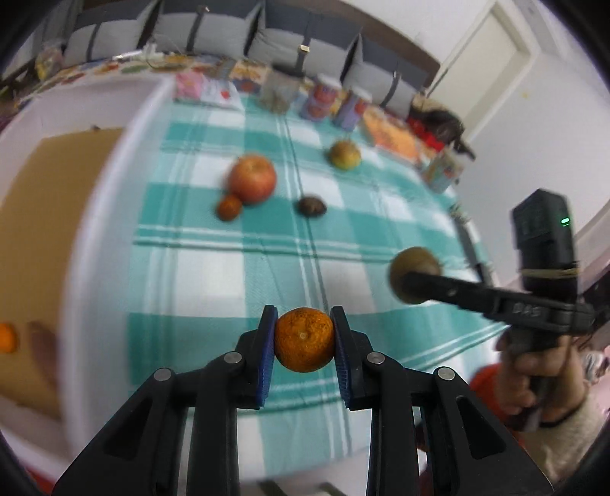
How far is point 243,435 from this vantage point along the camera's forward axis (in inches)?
6.36

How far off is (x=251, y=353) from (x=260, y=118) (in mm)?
489

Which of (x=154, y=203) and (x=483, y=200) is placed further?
(x=483, y=200)

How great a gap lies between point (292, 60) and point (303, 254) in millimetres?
1193

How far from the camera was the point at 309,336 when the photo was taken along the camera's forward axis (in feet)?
0.34

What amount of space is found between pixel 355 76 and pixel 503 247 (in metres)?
1.88

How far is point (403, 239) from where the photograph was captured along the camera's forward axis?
40.1 centimetres

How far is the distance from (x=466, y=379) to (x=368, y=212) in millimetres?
355

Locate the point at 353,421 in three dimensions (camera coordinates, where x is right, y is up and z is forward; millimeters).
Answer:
(56, -182, 203)

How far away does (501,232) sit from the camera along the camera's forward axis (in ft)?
5.16

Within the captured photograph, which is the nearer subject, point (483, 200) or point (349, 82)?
point (349, 82)

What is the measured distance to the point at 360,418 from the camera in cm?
20.7

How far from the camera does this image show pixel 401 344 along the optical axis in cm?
28.0

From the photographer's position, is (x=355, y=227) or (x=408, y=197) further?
(x=408, y=197)

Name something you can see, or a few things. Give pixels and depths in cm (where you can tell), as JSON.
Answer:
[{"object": "red apple", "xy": [252, 178], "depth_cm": 26.7}, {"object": "yellow-green fruit", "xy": [345, 154], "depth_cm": 40.7}, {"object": "jar", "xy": [280, 89], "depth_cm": 43.3}, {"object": "cardboard floor", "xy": [37, 229]}, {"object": "green checked cloth", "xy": [214, 274], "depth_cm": 23.7}, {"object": "orange fruit", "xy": [7, 337]}]

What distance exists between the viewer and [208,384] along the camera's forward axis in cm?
6.1

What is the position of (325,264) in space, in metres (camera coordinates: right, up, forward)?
(0.030, -0.016, 0.301)

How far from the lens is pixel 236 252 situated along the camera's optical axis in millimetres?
262
